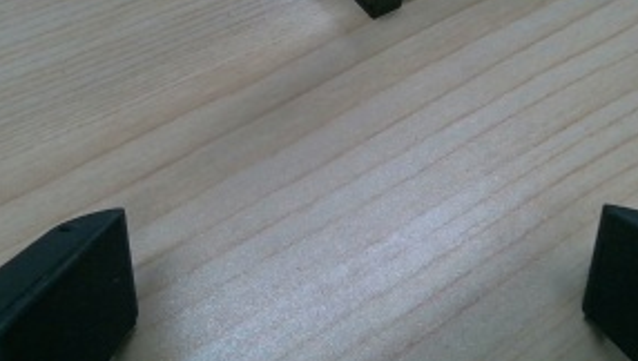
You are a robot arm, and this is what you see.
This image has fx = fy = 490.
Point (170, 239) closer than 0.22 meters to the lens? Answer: Yep.
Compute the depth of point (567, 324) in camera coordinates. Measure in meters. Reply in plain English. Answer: The camera is 0.133 meters from point (567, 324).
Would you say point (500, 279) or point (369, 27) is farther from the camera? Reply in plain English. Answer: I'd go with point (369, 27).
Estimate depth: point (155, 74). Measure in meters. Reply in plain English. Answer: It's 0.171 meters away.
